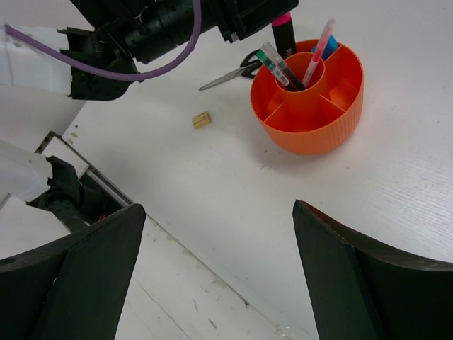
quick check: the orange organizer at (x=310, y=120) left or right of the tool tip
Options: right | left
right
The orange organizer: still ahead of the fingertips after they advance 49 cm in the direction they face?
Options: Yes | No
No
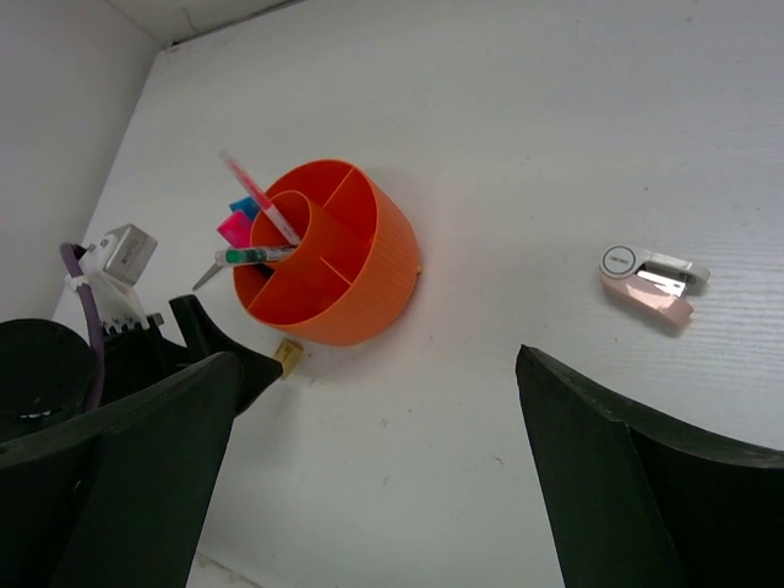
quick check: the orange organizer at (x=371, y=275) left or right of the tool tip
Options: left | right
left
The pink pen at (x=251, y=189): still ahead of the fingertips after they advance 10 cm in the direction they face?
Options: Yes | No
Yes
